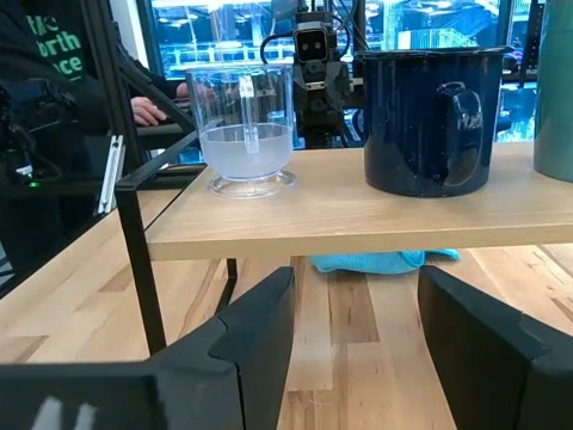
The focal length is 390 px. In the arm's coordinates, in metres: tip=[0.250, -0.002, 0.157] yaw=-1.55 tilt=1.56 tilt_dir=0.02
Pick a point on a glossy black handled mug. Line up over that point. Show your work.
Glossy black handled mug: at (432, 88)
Going straight down, the gripper lands: below the image
Gap right in the image ≈ 0.052 m
Gap up in the image ≈ 0.136 m
Image right, in the arm's axes = (cos(yaw), sin(yaw)) = (cos(-1.55), sin(-1.55)) = (0.021, -1.000)
Image up, in the arm's axes = (-sin(yaw), cos(yaw)) = (1.000, 0.021)
Move = gap right · image right + gap up · image up = 0.052 · (0.021, -1.000) + 0.136 · (1.000, 0.021) = (0.137, -0.049) m
Goal = tip + move = (0.250, -0.002) + (0.137, -0.049) = (0.387, -0.051) m
Length of the move = √(0.137² + (-0.049)²) = 0.145 m
Already lined up (within 0.02 m)? 0.145 ≥ 0.02, so no
